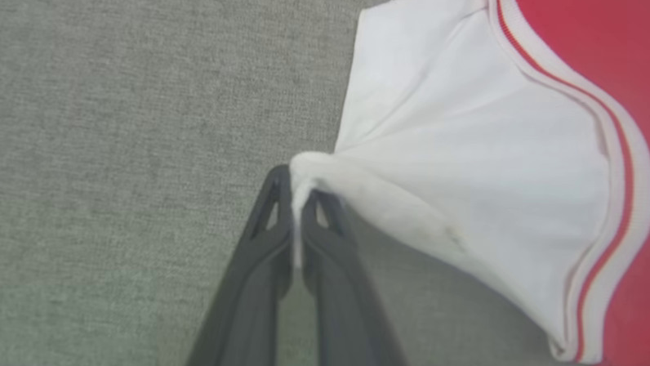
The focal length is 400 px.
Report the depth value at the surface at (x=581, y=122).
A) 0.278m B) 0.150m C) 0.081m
B
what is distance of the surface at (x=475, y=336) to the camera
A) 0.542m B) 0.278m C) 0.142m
C
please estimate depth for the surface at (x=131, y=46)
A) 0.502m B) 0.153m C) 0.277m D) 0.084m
B
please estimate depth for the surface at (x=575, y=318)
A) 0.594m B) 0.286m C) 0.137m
C
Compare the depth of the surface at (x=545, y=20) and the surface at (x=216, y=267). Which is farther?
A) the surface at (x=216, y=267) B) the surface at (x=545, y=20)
B
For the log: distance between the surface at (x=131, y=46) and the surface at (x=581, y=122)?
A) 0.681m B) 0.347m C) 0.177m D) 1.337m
C
